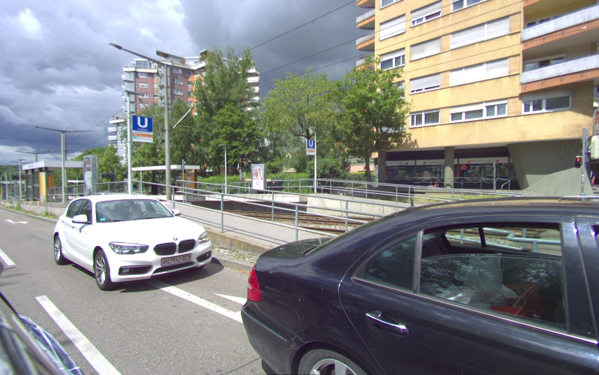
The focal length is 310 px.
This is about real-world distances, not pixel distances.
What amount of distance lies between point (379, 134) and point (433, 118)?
9.03 m

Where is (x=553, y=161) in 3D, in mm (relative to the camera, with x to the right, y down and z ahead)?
(17383, -1620, 20947)

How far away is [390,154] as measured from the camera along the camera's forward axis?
3151 cm

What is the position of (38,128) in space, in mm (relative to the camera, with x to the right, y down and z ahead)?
(-32211, -7043, 39053)

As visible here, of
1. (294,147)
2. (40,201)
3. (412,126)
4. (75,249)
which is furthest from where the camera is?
(294,147)

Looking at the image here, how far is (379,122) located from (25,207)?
31.3 m

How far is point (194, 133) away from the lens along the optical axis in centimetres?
5073

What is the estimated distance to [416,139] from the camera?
85.9 feet

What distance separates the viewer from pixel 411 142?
26.5 meters

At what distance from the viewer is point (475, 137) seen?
23.1 meters

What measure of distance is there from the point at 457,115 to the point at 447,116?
68 cm

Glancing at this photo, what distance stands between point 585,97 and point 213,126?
4867 cm

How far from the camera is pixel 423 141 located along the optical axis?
25813 mm

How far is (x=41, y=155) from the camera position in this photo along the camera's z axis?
62393mm

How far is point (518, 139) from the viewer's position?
21268 millimetres

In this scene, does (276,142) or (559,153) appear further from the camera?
(276,142)

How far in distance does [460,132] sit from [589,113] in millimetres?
7202

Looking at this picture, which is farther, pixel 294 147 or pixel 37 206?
pixel 294 147

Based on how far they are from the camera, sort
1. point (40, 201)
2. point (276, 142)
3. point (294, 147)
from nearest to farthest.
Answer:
1. point (40, 201)
2. point (294, 147)
3. point (276, 142)

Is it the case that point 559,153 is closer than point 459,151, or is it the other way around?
point 559,153

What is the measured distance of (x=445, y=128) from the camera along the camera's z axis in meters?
24.5

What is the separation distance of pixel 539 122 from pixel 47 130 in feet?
169

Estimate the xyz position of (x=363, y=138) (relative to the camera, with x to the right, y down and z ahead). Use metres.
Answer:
(5.47, -3.70, 24.82)
